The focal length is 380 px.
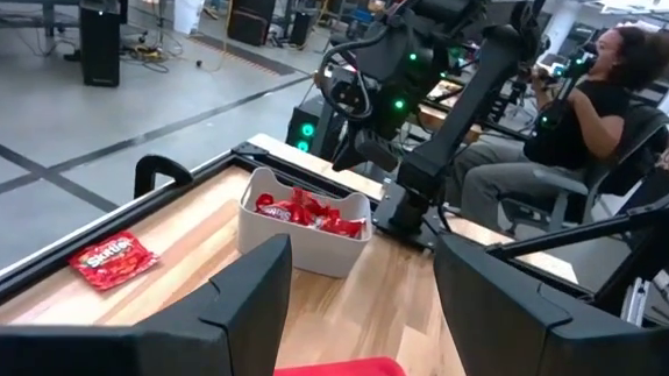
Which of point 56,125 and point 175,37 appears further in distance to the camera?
point 175,37

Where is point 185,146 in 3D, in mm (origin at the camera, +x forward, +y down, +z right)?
(2527, -281, -1002)

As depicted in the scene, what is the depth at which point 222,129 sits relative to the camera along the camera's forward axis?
2.899m

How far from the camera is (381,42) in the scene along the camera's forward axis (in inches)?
15.75

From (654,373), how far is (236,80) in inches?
165.72

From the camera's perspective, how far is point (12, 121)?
7.182 ft

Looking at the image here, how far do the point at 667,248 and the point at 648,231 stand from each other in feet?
0.113

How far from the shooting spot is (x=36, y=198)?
1720 mm

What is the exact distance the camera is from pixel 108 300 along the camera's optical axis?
0.428 metres

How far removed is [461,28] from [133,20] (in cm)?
516.5

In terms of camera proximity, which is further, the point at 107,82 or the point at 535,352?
the point at 107,82

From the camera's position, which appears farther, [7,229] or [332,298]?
[7,229]

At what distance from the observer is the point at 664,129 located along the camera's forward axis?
1682mm

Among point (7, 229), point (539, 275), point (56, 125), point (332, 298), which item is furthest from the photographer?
point (56, 125)

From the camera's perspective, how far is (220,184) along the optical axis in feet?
2.276

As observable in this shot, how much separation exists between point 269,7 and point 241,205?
5.226m

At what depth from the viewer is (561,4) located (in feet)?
13.217

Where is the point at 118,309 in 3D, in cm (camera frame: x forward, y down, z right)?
(42.3, 13.7, -24.6)

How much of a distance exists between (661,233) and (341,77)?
532 millimetres

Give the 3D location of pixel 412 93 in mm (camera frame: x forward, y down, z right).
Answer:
(459, -115, 95)

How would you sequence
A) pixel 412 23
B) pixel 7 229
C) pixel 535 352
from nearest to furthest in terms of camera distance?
pixel 535 352
pixel 412 23
pixel 7 229

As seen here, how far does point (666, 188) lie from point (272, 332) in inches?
146.55

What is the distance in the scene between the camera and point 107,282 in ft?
1.456
